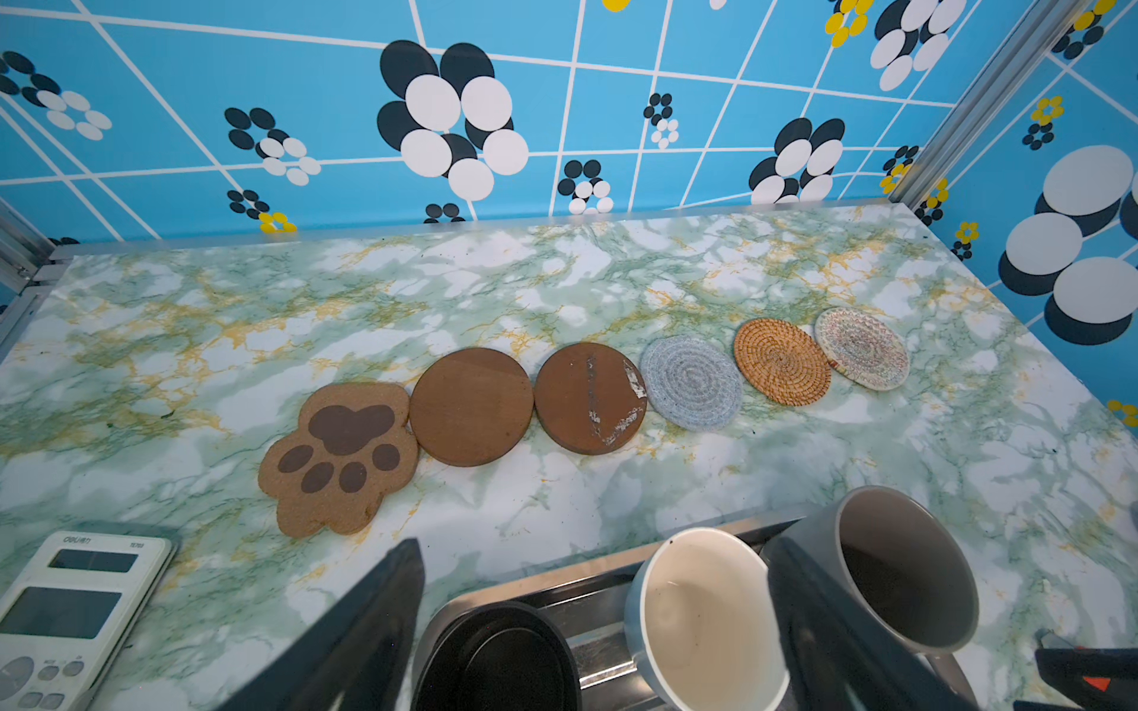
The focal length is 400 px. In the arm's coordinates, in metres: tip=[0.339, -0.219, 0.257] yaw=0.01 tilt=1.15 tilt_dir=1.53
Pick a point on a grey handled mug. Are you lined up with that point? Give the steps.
Grey handled mug: pixel (875, 539)
Where the gripper would land if it went straight down: (555, 622)
Gap right in the image ≈ 0.212 m
Gap up in the image ≈ 0.045 m
Image right, in the arm's axes = (cos(yaw), sin(yaw)) = (cos(0.01), sin(0.01)) = (1.000, 0.010)
Image up, in the arm's axes = (-sin(yaw), cos(yaw)) = (-0.010, 1.000)
Move = gap right · image right + gap up · image up = 0.212 · (1.000, 0.010) + 0.045 · (-0.010, 1.000) = (0.212, 0.047) m
Target = tip + move = (0.339, -0.219) + (0.212, 0.047) = (0.551, -0.172) m
Distance to move = √(0.212² + 0.047²) = 0.217 m
Lined up (within 0.02 m)? 0.217 ≥ 0.02, so no
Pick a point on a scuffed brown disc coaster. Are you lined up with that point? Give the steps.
Scuffed brown disc coaster: pixel (590, 398)
Where the gripper would land if it went straight down: (555, 622)
Gap right in the image ≈ 0.030 m
Gap up in the image ≈ 0.173 m
Image right, in the arm's axes = (cos(yaw), sin(yaw)) = (cos(0.01), sin(0.01)) = (1.000, 0.010)
Image up, in the arm's axes = (-sin(yaw), cos(yaw)) = (-0.010, 1.000)
Move = gap right · image right + gap up · image up = 0.030 · (1.000, 0.010) + 0.173 · (-0.010, 1.000) = (0.028, 0.173) m
Target = tip + move = (0.339, -0.219) + (0.028, 0.173) = (0.367, -0.046) m
Distance to move = √(0.028² + 0.173²) = 0.175 m
Lined up (within 0.02 m)? 0.175 ≥ 0.02, so no
